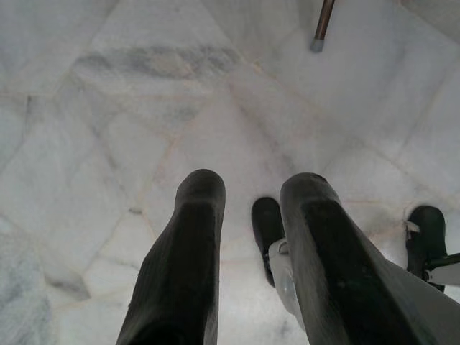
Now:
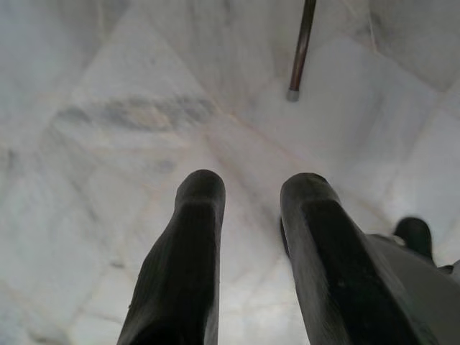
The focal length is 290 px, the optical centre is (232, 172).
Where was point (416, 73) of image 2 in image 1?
[439, 28]
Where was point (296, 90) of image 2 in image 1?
[321, 39]
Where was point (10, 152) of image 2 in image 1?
[28, 97]
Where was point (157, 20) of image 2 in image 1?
out of view
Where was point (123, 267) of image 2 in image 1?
[141, 213]
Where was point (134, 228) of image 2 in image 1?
[154, 174]
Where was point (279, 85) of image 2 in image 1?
[303, 36]
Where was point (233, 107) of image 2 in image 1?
[256, 57]
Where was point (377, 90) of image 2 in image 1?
[399, 44]
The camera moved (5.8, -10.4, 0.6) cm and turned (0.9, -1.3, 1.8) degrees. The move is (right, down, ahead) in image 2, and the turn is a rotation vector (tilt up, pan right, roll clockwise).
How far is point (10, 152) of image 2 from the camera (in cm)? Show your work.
Match in image 1: (28, 97)
Lens distortion: small
Corrected for the turn = (28, 97) rotated by (-0.9, 1.3, -1.8) degrees = (36, 109)
Disparity in y = 109 - 152 = -43 px
Pixels from centre = 109 - 172 = -63 px
Depth = (focal length · move down - pixels from centre · move ahead) / disparity = (290 · (-10.4) - (-63) · 0.6) / (-43) = (-3016 - (-37.8)) / (-43) = -2978.2 / (-43) = 69.3 cm
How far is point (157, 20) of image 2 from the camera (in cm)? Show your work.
Match in image 1: out of view, so can't triangulate
Estimated depth ≈ 65.8 cm
